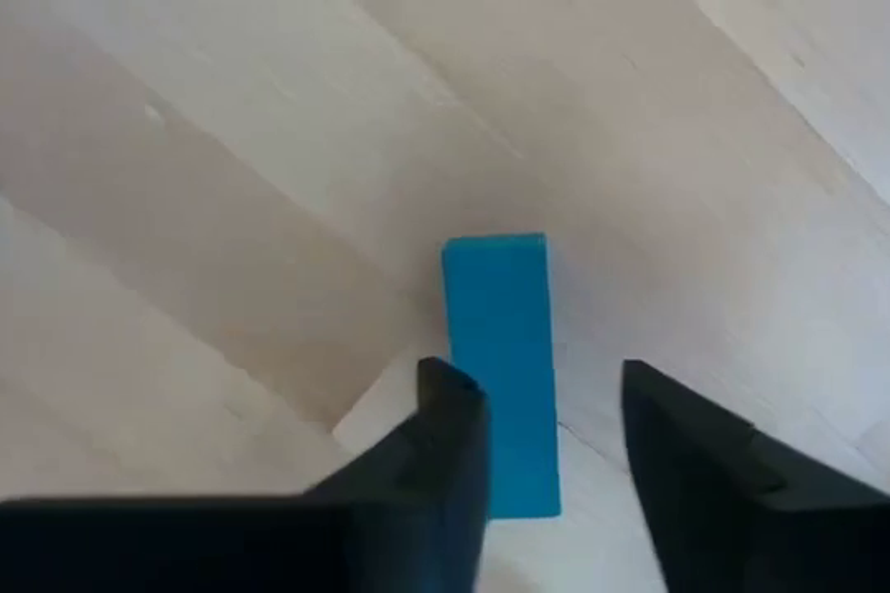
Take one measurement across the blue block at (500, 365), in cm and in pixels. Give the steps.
Real size ≈ 5.6 cm
Endpoints: (493, 236), (510, 517)
Size in the image = √((510 - 493)² + (517 - 236)²) = 282 px
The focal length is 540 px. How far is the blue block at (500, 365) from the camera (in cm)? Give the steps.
Depth = focal length × real size / size in the image = 540 × 5.6 / 282 = 10.7 cm
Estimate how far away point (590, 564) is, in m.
0.159
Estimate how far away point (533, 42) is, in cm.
12.2
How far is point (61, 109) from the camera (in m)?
0.133
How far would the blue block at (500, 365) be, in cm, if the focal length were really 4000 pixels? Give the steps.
Depth = focal length × real size / size in the image = 4000 × 5.6 / 282 = 79.4 cm
